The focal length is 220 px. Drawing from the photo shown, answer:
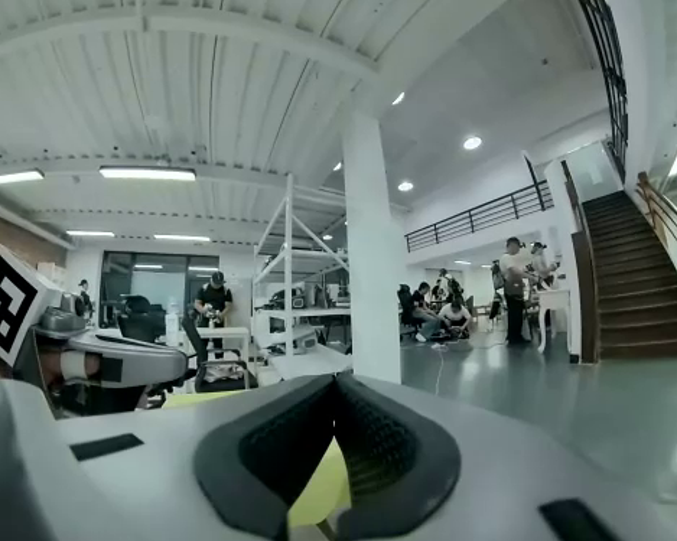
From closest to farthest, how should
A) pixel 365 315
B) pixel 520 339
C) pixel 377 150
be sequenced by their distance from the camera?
pixel 365 315 < pixel 377 150 < pixel 520 339

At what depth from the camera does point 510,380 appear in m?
1.539

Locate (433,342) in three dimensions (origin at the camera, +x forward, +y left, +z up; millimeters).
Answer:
(3703, -1732, -1317)

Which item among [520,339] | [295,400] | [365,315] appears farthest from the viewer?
[520,339]

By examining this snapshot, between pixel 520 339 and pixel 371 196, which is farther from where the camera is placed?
pixel 520 339

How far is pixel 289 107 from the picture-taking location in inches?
69.65

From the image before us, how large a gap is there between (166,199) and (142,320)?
289.6 cm

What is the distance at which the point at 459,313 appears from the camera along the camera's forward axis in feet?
12.882

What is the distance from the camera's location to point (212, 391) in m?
1.412

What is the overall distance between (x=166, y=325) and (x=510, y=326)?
7097 mm

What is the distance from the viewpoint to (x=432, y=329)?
12.590 ft

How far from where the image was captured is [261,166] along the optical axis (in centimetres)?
267.8

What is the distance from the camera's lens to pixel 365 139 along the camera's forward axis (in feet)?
5.151

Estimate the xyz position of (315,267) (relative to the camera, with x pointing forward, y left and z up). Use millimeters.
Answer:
(2119, 225, 28)

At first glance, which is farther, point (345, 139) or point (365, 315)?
point (345, 139)

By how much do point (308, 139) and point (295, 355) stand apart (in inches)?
89.50

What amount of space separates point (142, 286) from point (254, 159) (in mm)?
4744

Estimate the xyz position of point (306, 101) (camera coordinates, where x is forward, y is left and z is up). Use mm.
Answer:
(1716, 292, 1570)

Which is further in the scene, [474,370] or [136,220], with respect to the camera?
[136,220]

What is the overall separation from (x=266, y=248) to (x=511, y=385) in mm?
3063

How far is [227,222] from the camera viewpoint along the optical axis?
4.342 m

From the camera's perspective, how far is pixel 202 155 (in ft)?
7.444

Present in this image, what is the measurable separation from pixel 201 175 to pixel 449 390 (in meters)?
3.572
